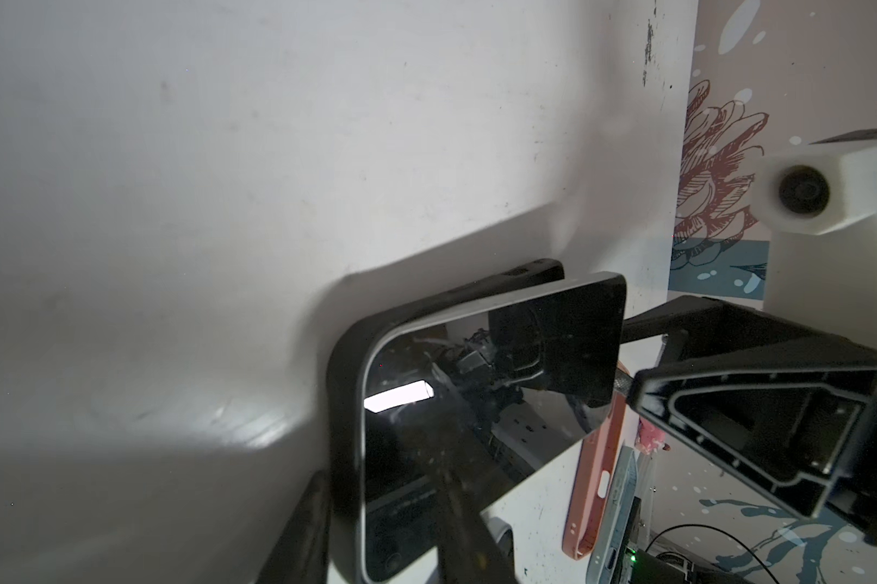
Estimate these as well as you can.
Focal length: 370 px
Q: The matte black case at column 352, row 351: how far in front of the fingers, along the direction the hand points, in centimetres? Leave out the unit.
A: 1.0
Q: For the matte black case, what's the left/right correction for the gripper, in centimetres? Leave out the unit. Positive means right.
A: -0.7
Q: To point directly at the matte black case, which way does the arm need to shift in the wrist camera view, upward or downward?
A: up
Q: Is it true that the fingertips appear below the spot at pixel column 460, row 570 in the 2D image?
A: no
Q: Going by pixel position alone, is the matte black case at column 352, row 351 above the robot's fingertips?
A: yes
